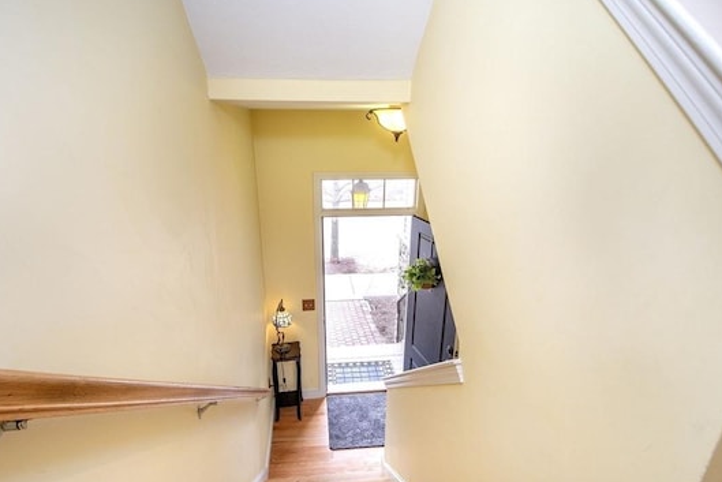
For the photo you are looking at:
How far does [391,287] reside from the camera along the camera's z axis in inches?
294

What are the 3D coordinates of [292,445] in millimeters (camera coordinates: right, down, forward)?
(-686, 2031, 3610)

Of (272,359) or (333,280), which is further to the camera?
(333,280)

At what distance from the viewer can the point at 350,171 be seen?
11.7 ft

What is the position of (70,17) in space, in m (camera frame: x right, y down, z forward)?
(-0.61, -0.47, 0.75)

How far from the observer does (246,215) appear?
2.79 metres

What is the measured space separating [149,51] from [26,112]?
0.60m

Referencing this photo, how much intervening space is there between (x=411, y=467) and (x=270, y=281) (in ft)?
7.35

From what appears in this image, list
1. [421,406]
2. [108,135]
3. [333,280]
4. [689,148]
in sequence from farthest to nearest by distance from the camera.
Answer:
[333,280], [421,406], [108,135], [689,148]

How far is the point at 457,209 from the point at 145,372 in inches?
45.1

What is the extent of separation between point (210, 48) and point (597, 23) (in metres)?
1.48

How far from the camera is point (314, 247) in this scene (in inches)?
149

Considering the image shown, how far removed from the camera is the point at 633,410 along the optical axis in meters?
0.65

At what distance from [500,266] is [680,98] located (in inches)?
24.9

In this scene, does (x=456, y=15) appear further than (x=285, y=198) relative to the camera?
No

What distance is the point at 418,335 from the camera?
378 centimetres

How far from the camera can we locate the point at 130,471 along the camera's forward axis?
0.96 metres

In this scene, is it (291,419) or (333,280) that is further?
(333,280)

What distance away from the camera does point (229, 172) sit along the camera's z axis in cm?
219

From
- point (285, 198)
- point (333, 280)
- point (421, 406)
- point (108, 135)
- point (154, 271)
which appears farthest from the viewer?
point (333, 280)

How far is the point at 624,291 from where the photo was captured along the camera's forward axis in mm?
652

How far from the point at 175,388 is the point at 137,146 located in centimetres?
71

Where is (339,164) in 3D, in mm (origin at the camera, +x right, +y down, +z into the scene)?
(-220, -735, 3533)
